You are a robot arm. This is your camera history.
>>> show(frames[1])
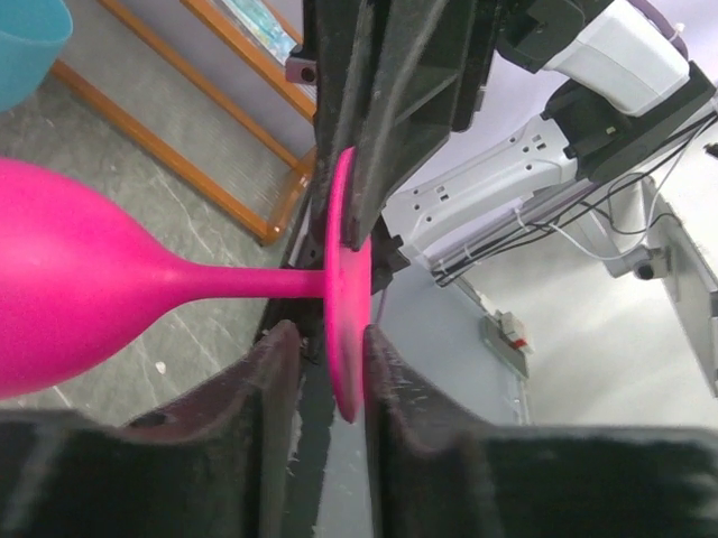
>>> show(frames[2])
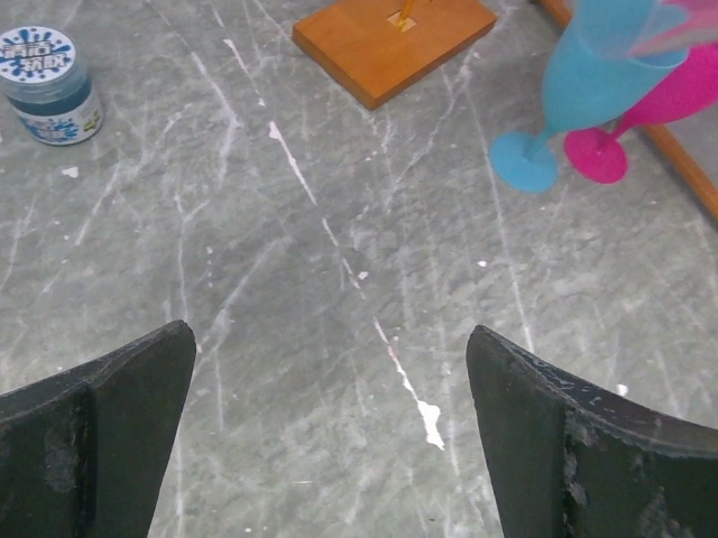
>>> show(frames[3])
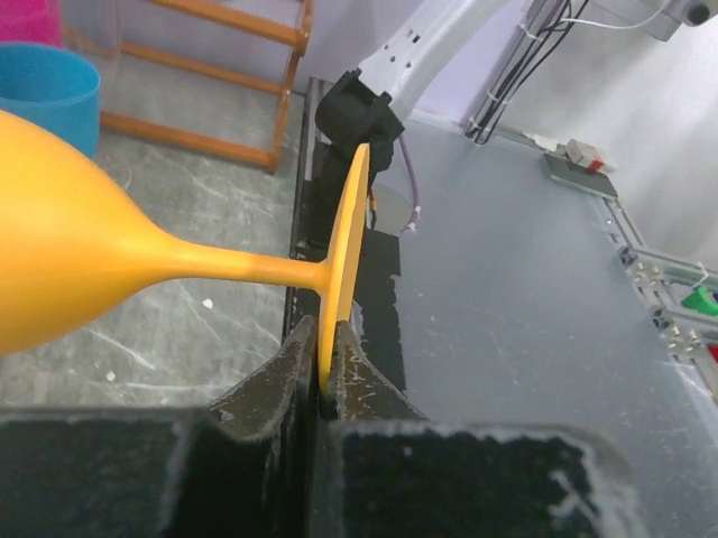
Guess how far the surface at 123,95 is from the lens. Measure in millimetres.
606 mm
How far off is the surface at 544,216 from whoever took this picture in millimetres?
759 mm
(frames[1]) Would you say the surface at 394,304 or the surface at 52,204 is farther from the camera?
the surface at 394,304
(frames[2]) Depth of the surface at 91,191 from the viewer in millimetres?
394 mm
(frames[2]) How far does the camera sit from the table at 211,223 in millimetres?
403 mm
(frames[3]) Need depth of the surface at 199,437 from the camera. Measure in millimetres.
36 mm
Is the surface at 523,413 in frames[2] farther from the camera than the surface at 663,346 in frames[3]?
no
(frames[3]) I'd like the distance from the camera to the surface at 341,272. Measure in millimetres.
127 mm
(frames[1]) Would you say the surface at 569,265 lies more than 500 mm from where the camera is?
yes
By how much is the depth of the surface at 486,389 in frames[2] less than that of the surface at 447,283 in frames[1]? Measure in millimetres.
778 mm
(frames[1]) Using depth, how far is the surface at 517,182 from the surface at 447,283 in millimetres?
440 mm
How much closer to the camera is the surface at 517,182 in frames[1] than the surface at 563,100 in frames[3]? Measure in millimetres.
552 mm
